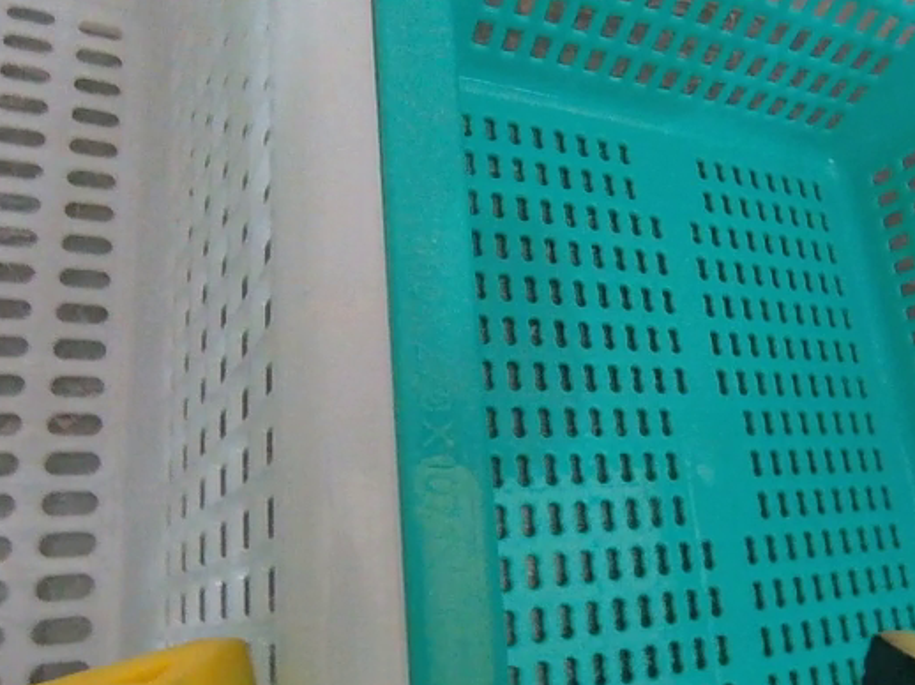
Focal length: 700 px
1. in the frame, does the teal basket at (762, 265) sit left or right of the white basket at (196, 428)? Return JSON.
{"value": "right"}
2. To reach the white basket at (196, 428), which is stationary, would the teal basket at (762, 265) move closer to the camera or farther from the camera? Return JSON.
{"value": "closer"}
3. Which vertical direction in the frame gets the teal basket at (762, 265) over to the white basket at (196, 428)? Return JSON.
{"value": "down"}
